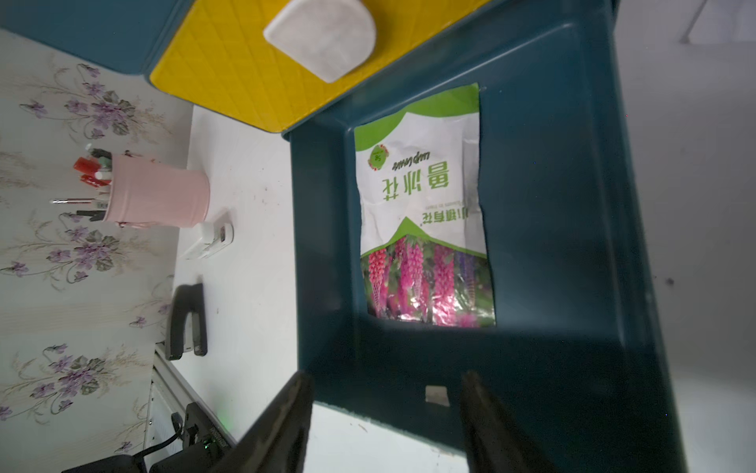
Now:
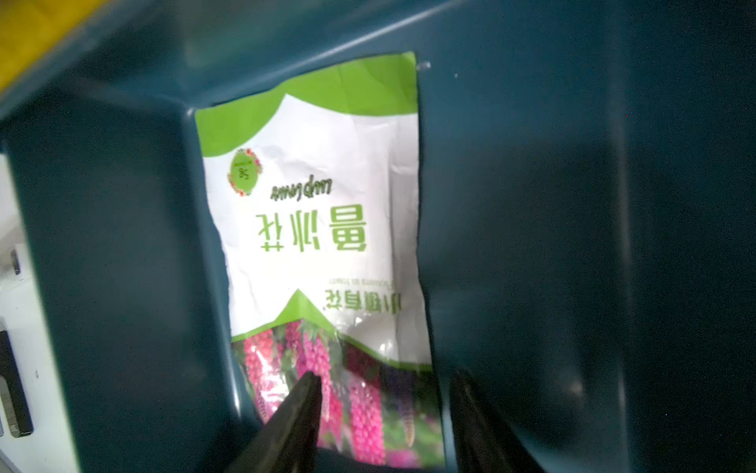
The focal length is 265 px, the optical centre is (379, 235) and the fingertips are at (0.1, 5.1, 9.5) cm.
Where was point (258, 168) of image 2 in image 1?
[386, 154]
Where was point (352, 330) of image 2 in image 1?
[437, 234]
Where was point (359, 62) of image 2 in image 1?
[447, 91]
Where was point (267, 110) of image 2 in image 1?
[394, 122]
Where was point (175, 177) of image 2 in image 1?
[337, 166]
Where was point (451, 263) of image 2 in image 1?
[498, 194]
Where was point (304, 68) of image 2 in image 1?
[417, 98]
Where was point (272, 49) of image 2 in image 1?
[399, 91]
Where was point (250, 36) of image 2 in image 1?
[393, 85]
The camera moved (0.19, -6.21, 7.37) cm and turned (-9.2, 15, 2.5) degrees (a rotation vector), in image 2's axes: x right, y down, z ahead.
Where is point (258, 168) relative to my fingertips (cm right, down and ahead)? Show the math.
In image 1: (386, 154)
Lens distortion: small, but non-square pixels can throw off triangulation
Depth by eye ≈ 11.7 cm
Right of the camera ≈ -5.3 cm
Down from the camera ≈ -2.7 cm
Offset = (right, down, depth) - fingertips = (-5.3, -2.7, 11.7) - (0.1, 5.1, 9.5) = (-5.4, -7.8, 2.2) cm
Between the fingers? no
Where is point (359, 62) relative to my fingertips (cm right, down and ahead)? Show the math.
In image 1: (447, 91)
Lens distortion: small, but non-square pixels can throw off triangulation
Depth by eye ≈ 9.8 cm
Right of the camera ≈ -0.7 cm
Down from the camera ≈ -6.0 cm
Offset = (right, down, depth) - fingertips = (-0.7, -6.0, 9.8) - (0.1, 5.1, 9.5) = (-0.8, -11.1, 0.3) cm
Between the fingers? no
